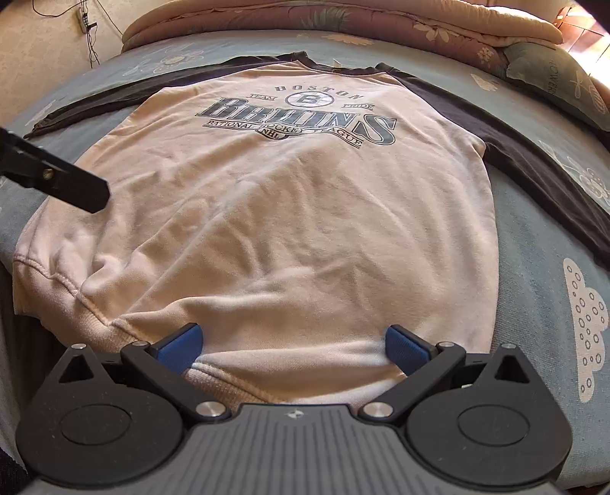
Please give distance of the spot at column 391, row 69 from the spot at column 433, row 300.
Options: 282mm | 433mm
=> 433mm
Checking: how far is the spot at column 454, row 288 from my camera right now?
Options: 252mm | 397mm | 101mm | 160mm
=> 160mm
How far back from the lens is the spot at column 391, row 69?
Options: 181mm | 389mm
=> 389mm
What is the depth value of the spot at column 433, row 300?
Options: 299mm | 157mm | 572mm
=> 157mm
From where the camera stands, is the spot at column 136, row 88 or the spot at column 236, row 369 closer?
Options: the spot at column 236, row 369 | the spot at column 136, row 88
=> the spot at column 236, row 369
